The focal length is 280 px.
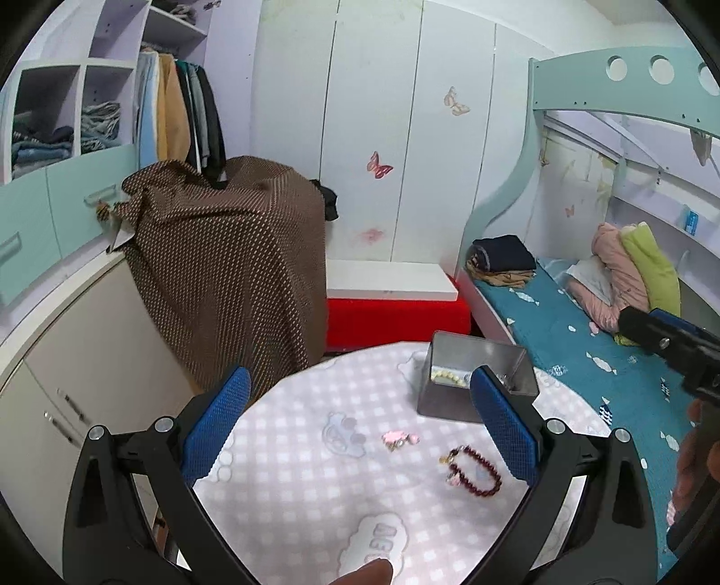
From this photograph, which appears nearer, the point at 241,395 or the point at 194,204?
the point at 241,395

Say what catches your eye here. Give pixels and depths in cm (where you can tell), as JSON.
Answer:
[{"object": "tin", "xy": [454, 400], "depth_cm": 29.1}, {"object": "red bracelet", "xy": [477, 470]}, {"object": "charm", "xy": [400, 440], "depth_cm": 28.4}]

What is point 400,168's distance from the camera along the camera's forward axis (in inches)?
48.30

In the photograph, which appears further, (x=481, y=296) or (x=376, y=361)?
(x=481, y=296)

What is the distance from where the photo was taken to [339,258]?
1.448 m

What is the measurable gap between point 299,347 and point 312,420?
405mm

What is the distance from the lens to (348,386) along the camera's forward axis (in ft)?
1.169

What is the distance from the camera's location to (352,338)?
126.0cm

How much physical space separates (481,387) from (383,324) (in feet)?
3.737

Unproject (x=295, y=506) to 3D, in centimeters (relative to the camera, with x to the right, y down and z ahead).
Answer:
(-6.5, 21.5, 20.7)

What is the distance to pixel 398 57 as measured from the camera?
936mm

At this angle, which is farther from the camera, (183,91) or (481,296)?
(481,296)

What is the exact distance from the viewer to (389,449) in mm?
277

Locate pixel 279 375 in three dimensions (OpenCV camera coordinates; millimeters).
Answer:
(-228, 241, 731)

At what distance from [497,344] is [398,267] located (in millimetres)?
1084

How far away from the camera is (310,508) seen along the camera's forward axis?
207 millimetres

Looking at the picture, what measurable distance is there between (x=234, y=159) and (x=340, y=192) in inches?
20.90

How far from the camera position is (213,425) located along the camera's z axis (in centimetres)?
7.5
